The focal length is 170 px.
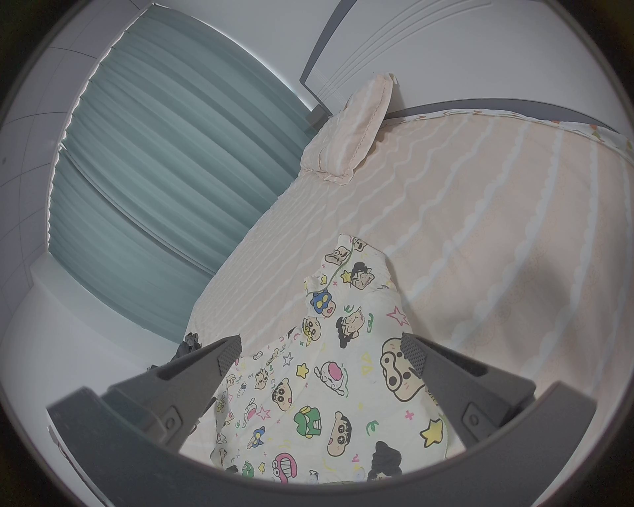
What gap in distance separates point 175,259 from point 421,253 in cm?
196.9

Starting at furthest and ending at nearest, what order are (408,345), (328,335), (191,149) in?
1. (191,149)
2. (328,335)
3. (408,345)

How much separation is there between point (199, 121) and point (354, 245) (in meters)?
1.54

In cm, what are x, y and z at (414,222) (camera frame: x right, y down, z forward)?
(15.4, -4.9, 24.4)

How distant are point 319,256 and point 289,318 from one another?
0.15 m

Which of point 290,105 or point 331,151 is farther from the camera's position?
point 290,105

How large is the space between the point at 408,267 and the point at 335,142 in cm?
50.0

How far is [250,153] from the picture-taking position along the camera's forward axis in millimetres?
1200

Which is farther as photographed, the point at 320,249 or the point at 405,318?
the point at 320,249

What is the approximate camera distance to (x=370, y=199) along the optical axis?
1.181 ft

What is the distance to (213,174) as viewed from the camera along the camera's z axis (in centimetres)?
118.3

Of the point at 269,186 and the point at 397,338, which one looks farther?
the point at 269,186

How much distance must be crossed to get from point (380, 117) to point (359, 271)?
0.53 metres

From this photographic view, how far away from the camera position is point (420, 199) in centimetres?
25.8

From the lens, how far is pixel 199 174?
1146 millimetres

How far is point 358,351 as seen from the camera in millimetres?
168

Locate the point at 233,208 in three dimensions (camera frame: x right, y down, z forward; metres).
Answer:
(-0.715, -0.395, 1.362)

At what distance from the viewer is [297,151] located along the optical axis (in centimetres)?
131.3

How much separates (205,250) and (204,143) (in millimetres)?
944

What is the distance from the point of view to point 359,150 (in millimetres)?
492

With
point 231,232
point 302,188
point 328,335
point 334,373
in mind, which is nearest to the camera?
point 334,373

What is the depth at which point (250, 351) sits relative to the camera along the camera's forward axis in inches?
14.16

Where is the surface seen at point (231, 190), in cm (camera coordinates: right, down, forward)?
(-70.6, -52.8, 129.0)
